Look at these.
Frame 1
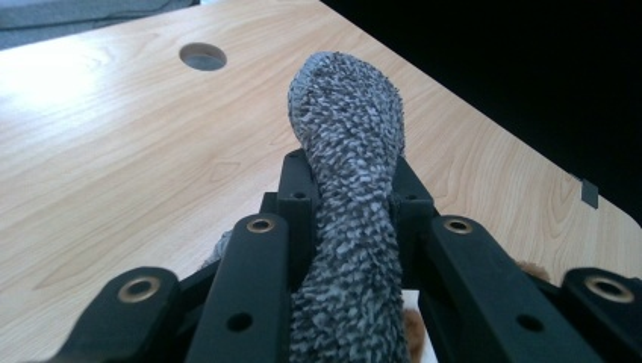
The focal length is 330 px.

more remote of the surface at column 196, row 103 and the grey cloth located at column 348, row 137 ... the surface at column 196, row 103
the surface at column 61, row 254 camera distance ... 20.6 cm
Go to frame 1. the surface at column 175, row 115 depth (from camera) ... 30.0 cm
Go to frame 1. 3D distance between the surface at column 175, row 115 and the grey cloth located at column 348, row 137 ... 25.4 cm
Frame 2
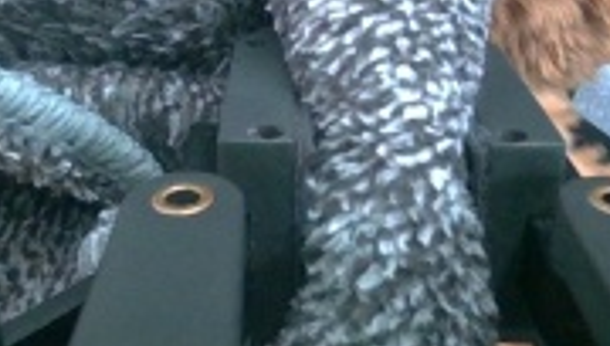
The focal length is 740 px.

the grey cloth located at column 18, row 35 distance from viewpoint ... 11.7 cm
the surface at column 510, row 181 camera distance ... 8.2 cm
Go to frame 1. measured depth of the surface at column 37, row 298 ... 18.9 cm
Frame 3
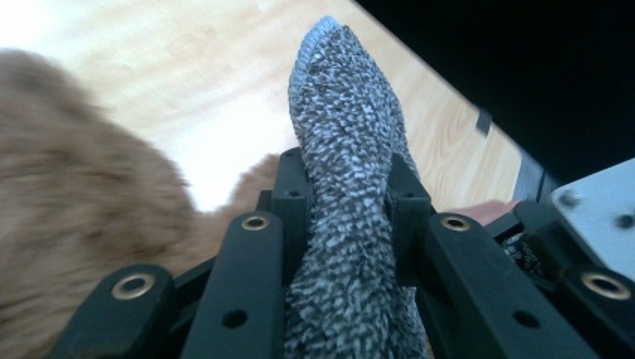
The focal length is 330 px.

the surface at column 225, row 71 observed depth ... 31.4 cm
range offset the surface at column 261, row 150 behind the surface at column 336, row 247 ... 21.1 cm
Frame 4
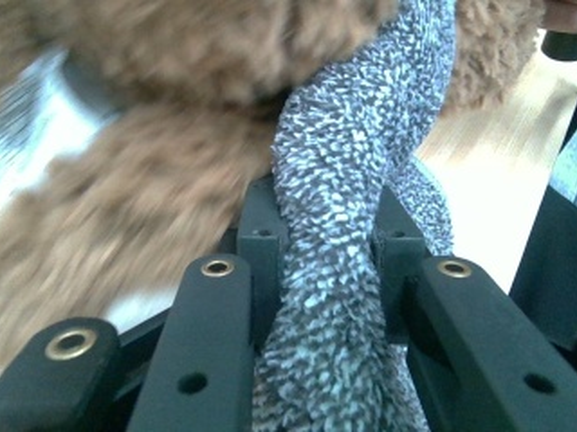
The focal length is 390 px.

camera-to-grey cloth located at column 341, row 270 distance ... 7.9 cm
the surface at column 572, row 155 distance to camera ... 146.1 cm
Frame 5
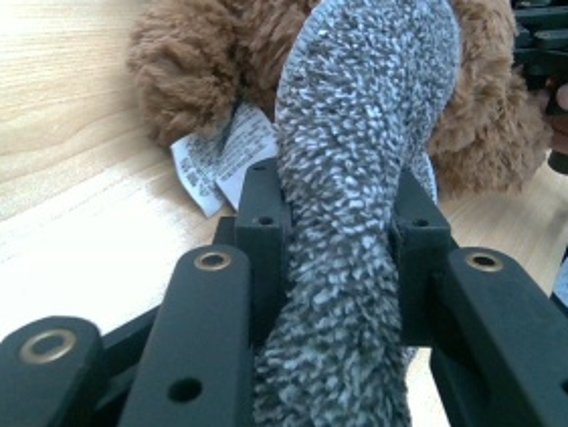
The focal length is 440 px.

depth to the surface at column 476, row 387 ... 6.6 cm
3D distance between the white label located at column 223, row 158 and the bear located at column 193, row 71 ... 3.9 cm
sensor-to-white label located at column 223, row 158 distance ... 19.5 cm
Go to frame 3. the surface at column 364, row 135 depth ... 9.5 cm
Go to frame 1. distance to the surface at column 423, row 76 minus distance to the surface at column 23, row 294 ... 29.1 cm
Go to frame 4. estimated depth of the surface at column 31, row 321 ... 11.2 cm
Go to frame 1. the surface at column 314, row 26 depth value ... 47.2 cm
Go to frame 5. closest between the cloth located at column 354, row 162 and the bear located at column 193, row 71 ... the cloth
